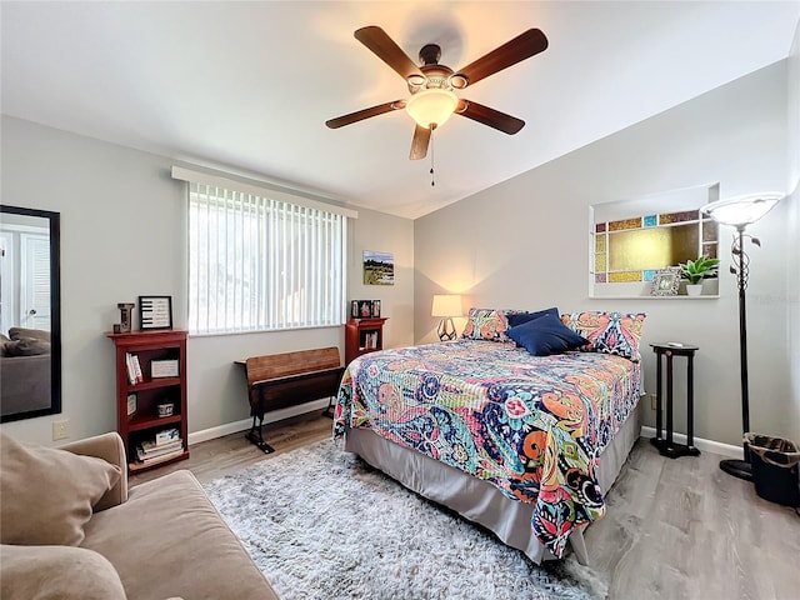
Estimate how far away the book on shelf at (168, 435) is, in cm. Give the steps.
Opposite edges: (154, 439), (179, 434)
True size ~ 18.9 cm
Apparent size = sqrt((179 - 154)**2 + (439 - 434)**2) = 25 px
Focal length ~ 340 px
Distance = focal length * true size / apparent size = 340 * 18.9 / 25 = 257.0 cm
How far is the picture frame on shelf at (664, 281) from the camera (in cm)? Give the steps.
Opposite edges: (667, 267), (667, 296)
True size ~ 26.4 cm
Apparent size = 296 - 267 = 29 px
Distance = focal length * true size / apparent size = 340 * 26.4 / 29 = 309.5 cm
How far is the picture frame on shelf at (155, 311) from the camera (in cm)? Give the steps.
Opposite edges: (137, 313), (172, 313)
True size ~ 27.3 cm
Apparent size = 172 - 137 = 35 px
Distance = focal length * true size / apparent size = 340 * 27.3 / 35 = 265.2 cm
